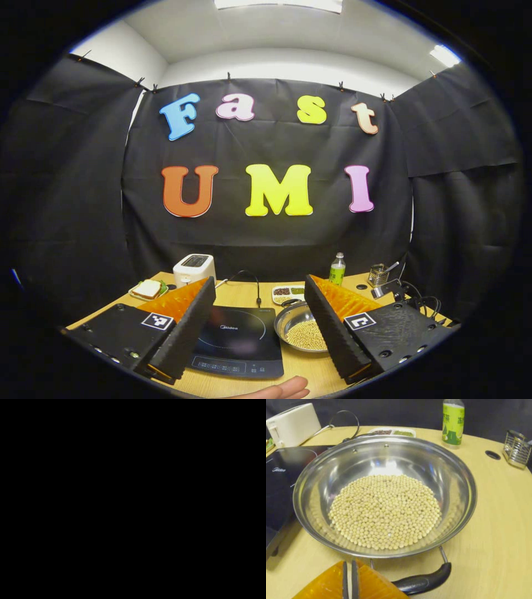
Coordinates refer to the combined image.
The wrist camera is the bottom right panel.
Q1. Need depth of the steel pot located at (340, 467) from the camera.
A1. 29.0 centimetres

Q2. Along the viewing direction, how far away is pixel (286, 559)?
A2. 18.3 centimetres

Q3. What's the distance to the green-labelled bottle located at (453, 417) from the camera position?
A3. 37.3 centimetres

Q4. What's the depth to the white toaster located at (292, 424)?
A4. 40.0 centimetres

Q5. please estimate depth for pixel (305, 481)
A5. 22.3 centimetres

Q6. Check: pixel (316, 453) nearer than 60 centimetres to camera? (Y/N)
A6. Y

